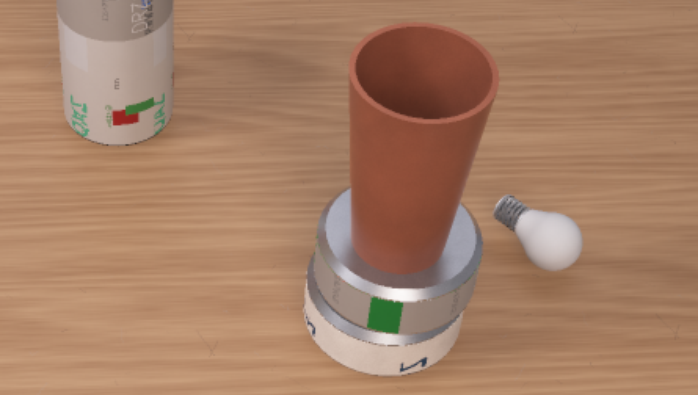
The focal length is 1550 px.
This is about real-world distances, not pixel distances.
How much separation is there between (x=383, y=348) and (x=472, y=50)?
0.167 m

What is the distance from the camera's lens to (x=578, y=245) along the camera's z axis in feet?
2.831

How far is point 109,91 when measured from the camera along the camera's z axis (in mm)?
882

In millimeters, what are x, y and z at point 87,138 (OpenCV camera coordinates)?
(-156, -35, 915)

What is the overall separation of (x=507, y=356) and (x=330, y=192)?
148 millimetres

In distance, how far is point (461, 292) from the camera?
78.7 centimetres

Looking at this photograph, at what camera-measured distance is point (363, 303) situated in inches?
30.65

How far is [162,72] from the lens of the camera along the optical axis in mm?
893

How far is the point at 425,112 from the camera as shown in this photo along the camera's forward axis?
76.4 centimetres

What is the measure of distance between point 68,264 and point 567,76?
0.345 meters

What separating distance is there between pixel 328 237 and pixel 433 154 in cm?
10.6

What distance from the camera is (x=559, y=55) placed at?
1.007m

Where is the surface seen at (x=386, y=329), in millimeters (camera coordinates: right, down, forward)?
(19, 67, 788)

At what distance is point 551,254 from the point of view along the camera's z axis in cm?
85.9

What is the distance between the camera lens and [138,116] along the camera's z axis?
0.901 metres

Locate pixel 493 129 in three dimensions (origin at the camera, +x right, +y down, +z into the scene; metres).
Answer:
(0.088, -0.042, 0.955)
